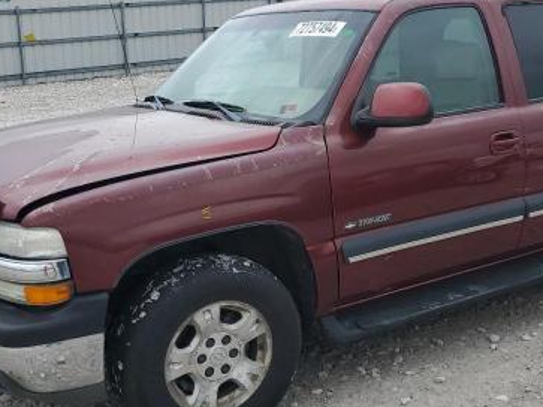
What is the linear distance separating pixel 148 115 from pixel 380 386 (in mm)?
1737

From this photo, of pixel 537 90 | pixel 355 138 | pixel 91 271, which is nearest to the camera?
pixel 91 271

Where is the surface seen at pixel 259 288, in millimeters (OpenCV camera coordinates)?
(-48, 346, 3253)

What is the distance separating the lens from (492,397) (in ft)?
12.1

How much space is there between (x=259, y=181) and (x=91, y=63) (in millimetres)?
19786

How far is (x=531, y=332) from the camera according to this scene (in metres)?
4.38

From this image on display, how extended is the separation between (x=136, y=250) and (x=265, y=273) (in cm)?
58

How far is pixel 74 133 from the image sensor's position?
3607 mm

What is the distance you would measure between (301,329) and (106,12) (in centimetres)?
1979

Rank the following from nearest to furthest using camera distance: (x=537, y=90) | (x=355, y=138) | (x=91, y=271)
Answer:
(x=91, y=271) < (x=355, y=138) < (x=537, y=90)

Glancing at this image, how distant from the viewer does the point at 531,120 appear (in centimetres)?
411

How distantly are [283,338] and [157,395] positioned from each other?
1.92 ft

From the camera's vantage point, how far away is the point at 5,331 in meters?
2.91

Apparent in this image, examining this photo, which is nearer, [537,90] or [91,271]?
[91,271]

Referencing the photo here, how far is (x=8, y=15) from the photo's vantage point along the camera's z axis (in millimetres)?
20563

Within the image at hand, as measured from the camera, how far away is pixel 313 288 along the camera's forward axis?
3.52m

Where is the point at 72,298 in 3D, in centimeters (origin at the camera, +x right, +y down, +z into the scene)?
(-72, 35, 294)

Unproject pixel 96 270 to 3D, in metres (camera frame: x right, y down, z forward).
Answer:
(-0.64, 0.25, 2.95)

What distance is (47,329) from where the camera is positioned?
9.49 feet

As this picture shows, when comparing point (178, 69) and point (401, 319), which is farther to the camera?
point (178, 69)

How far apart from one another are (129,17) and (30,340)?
20.3 m

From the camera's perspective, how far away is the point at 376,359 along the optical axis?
13.5 feet
